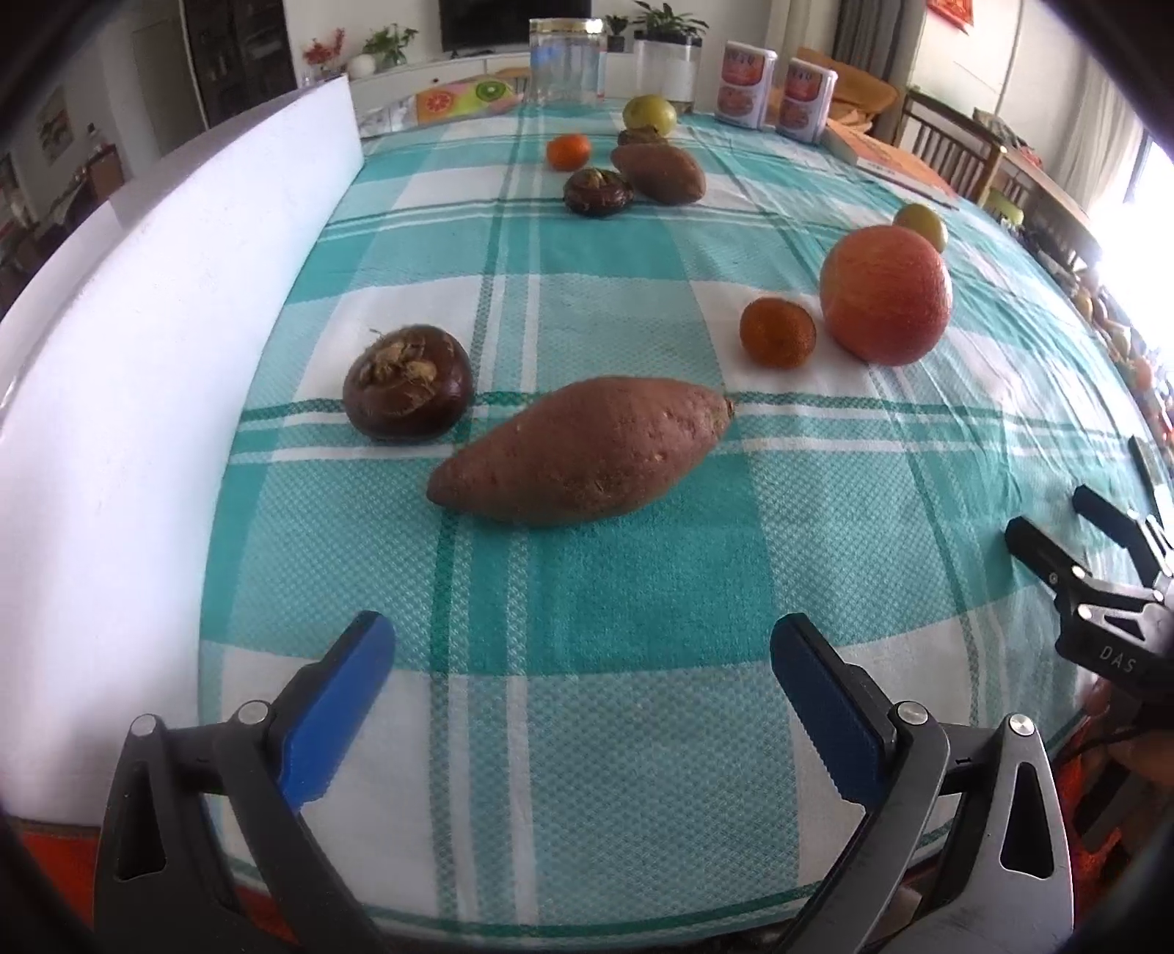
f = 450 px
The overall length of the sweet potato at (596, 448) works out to eighty-eight millimetres.
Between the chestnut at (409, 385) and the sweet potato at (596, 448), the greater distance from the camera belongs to the chestnut.
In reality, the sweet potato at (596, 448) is thirty-six millimetres wide.
